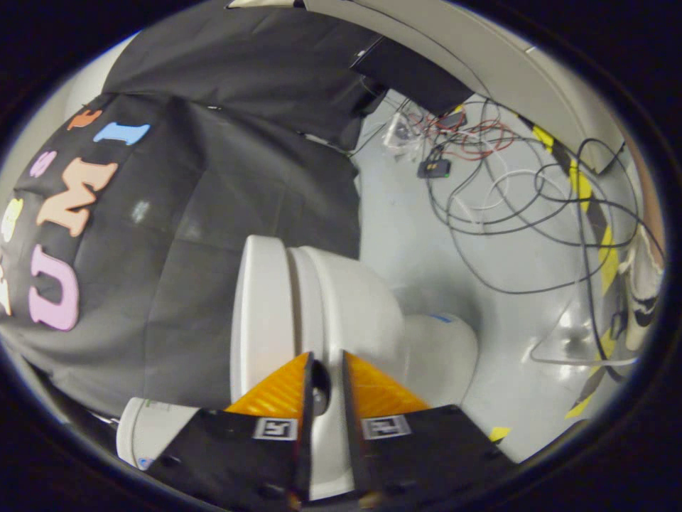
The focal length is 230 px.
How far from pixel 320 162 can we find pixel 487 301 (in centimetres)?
88.4

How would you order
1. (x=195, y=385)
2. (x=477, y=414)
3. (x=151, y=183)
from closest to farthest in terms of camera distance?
1. (x=477, y=414)
2. (x=195, y=385)
3. (x=151, y=183)

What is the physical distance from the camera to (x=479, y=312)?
1.199 ft

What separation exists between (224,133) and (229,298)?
787 millimetres

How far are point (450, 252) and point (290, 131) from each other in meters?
0.92

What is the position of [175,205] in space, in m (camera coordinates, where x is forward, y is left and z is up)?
(0.626, 0.553, 0.205)

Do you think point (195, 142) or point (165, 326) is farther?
point (195, 142)

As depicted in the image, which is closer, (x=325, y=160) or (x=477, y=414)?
(x=477, y=414)

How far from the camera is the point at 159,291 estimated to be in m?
0.53

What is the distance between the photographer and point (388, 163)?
77.9cm

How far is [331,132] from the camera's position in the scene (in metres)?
1.03

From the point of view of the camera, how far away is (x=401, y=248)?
63.1cm

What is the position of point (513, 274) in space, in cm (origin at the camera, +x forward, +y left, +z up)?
(31.9, -29.8, -3.1)

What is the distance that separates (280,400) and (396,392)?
5.2 centimetres

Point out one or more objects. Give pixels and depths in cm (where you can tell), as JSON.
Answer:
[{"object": "grey floor", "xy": [411, 235], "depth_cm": 60.2}, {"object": "pedestal", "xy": [442, 351]}, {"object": "white toilet", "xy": [354, 306]}, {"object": "white cylinder", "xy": [143, 426]}]

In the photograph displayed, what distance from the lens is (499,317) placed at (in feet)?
1.06

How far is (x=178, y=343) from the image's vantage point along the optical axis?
504mm

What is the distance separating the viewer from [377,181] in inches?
32.57
